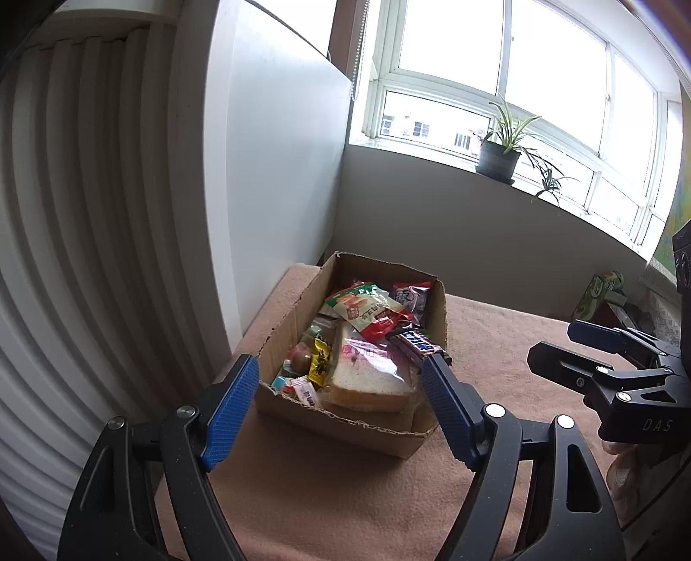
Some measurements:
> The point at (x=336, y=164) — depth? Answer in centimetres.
about 69.8 centimetres
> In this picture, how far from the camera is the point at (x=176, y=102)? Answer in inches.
about 5.6 inches
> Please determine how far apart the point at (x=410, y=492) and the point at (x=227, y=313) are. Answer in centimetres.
about 26.0 centimetres
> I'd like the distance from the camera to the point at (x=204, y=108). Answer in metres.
about 0.146 metres
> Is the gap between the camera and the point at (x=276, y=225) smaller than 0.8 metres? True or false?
true
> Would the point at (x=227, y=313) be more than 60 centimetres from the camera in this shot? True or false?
false
